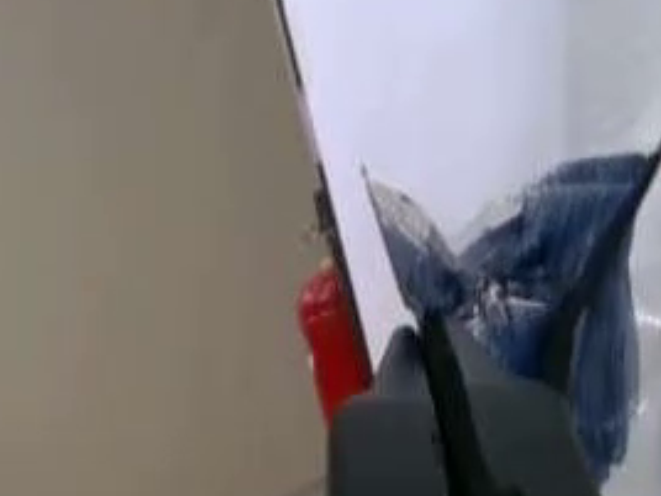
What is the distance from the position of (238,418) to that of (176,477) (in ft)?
0.701

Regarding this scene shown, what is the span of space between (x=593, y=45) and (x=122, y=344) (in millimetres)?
1892

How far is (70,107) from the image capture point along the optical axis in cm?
220.0

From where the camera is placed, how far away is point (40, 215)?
217.1cm

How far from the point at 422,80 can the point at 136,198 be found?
5.460 ft

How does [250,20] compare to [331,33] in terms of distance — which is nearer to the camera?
[331,33]

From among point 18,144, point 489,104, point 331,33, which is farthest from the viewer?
point 18,144

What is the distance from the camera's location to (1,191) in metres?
2.150

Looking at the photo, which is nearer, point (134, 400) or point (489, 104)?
point (489, 104)

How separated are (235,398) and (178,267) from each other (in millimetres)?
320

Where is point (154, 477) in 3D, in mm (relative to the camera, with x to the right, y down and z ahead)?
(-495, 483, 2217)

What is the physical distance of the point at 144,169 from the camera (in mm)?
2244

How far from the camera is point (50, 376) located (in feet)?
7.084

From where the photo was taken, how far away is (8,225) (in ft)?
7.058

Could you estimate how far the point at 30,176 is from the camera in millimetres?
2168

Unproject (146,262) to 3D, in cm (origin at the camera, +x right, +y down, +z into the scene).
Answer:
(-50.9, 3.3, 223.6)

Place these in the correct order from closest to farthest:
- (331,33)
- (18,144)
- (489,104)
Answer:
(489,104) → (331,33) → (18,144)

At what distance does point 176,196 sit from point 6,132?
45.7cm

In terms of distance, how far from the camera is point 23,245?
7.079 ft

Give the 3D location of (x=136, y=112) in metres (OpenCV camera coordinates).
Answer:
(-0.531, -0.275, 2.246)

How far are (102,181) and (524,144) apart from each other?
1.808 meters

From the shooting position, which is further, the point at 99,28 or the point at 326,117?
the point at 99,28

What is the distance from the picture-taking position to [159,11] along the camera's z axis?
7.443ft
